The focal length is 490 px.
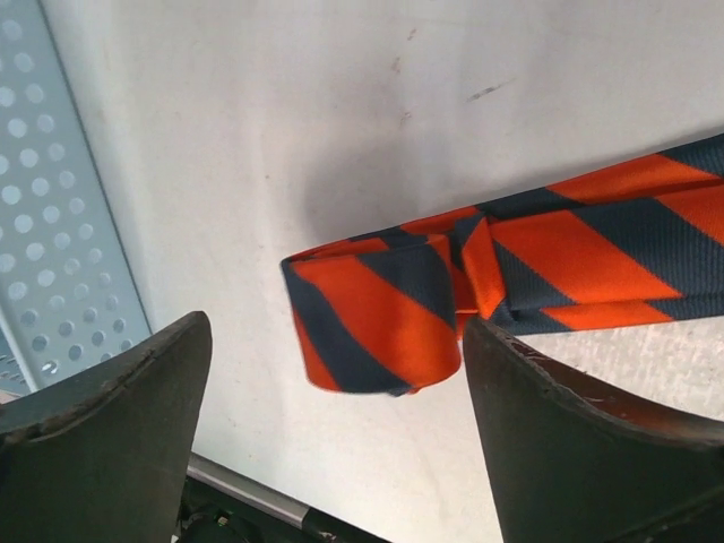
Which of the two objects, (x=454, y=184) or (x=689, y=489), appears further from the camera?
(x=454, y=184)

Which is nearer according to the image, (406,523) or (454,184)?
(454,184)

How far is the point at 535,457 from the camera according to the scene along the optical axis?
0.318 ft

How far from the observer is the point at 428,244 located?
16.8cm

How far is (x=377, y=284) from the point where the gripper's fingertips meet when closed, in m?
0.03

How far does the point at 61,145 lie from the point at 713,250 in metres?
0.29

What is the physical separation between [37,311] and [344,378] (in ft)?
0.57

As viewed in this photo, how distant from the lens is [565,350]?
0.657 feet

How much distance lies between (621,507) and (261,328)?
0.22 meters

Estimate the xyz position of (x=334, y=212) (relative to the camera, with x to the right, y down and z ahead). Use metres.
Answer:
(-0.013, -0.027, 0.220)

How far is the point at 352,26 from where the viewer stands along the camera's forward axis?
0.18 m

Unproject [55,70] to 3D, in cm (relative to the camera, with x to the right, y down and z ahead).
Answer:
(-16.3, -10.7, 24.9)

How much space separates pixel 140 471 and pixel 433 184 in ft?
0.47

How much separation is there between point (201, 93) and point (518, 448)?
20.2 cm

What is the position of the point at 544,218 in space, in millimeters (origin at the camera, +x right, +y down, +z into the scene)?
(64, -19, 174)

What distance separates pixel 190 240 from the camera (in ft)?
0.87

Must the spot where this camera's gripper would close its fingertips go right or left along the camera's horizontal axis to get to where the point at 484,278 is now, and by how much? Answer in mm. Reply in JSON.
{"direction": "right", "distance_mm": 55}

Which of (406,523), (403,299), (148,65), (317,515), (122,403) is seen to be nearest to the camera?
(122,403)

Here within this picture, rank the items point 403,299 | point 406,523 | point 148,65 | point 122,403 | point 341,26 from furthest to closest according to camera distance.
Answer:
point 406,523, point 148,65, point 341,26, point 403,299, point 122,403

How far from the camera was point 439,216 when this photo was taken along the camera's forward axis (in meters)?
0.20

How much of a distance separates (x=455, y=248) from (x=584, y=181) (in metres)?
0.05

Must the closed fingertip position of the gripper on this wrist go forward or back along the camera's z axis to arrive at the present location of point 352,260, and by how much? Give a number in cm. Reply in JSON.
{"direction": "forward", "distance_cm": 2.0}

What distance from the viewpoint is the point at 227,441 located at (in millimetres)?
326

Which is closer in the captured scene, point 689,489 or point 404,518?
point 689,489

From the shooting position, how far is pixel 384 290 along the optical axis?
0.547ft

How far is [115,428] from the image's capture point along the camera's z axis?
0.09 metres

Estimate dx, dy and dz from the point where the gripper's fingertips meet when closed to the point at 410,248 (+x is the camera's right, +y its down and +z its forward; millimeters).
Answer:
(25, -26, 16)
